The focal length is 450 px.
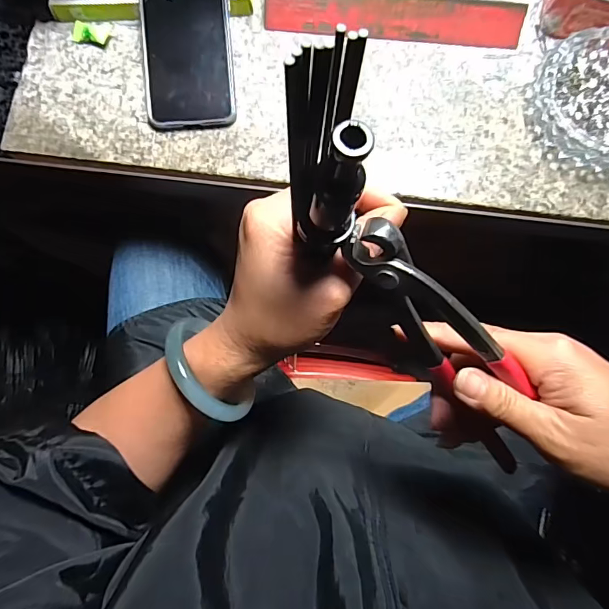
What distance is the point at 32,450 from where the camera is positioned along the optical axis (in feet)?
0.869

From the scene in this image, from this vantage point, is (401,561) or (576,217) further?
(576,217)

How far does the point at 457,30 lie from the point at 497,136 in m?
0.107

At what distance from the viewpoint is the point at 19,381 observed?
102.1 cm

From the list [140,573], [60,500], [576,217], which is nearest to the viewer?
[140,573]

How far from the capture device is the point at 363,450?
15.91 inches

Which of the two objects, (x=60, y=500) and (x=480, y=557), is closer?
(x=60, y=500)

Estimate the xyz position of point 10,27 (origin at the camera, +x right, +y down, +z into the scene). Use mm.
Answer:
(-275, -260, 405)

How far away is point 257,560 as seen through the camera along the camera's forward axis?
23.9cm

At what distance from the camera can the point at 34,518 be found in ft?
0.839

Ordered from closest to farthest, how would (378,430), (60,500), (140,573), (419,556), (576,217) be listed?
(140,573)
(60,500)
(419,556)
(576,217)
(378,430)

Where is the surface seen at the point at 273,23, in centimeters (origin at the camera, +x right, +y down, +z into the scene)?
(-2.8, -26.1, 39.5)

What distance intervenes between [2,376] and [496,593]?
1.071 meters

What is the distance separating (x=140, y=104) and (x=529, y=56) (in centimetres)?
35.7

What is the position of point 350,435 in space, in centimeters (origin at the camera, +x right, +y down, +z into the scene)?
(4.3, 12.0, 42.0)

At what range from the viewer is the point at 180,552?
21.7 centimetres

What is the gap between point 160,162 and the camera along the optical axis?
0.382 metres

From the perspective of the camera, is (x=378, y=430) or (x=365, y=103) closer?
(x=365, y=103)

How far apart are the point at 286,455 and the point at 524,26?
439 millimetres

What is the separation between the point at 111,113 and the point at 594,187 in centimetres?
42.9

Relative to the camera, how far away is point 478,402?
0.222 meters

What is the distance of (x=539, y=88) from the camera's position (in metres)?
0.364
